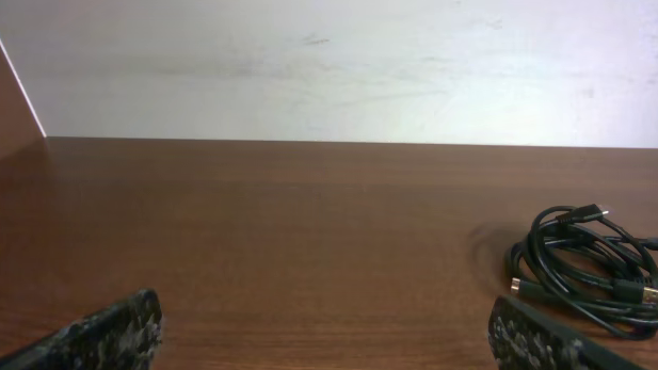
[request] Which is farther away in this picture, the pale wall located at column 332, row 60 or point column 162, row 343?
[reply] pale wall located at column 332, row 60
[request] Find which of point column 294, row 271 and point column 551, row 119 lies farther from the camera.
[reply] point column 551, row 119
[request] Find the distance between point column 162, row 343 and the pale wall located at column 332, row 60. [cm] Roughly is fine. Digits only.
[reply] 46
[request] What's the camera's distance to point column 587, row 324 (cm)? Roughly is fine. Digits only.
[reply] 29
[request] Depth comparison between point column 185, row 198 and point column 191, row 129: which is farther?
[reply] point column 191, row 129
